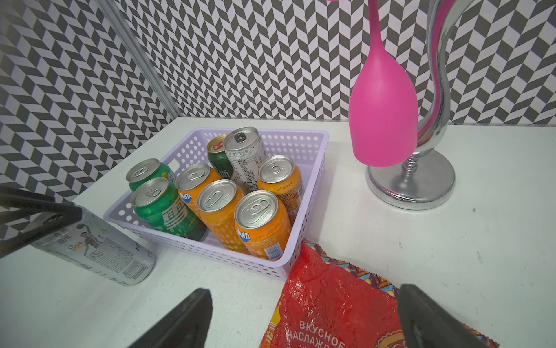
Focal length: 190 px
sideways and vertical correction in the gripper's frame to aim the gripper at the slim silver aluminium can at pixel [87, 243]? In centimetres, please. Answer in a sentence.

To center the slim silver aluminium can at pixel [87, 243] on the tool axis, the gripper moves 25.4 centimetres to the left and 8.3 centimetres down.

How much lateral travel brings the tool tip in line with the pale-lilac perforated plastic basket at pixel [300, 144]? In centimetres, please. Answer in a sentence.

The horizontal offset in the image from the tool tip to the pale-lilac perforated plastic basket at pixel [300, 144] is 1.6 centimetres to the right.

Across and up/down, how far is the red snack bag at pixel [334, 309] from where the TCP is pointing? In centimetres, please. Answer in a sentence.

For the TCP to aim directly at the red snack bag at pixel [334, 309], the required in-plane correction is 4.5 centimetres to the right and 12.8 centimetres down.

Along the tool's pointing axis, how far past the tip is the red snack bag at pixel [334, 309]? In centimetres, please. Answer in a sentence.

Ignoring sideways offset, the red snack bag at pixel [334, 309] is ahead of the fingertips along the approach axis by 7.2 centimetres.

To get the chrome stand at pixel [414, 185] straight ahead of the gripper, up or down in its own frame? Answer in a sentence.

In gripper coordinates, the vertical direction toward the chrome stand at pixel [414, 185] is down.

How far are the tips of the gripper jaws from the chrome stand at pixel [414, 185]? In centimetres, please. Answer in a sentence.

The Euclidean distance from the gripper fingertips to the chrome stand at pixel [414, 185] is 31.3 centimetres.

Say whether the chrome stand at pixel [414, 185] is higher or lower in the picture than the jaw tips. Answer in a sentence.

The chrome stand at pixel [414, 185] is higher in the picture.

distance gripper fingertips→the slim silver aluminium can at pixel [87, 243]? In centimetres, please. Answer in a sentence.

The slim silver aluminium can at pixel [87, 243] is located 29.2 centimetres from the end effector's fingertips.

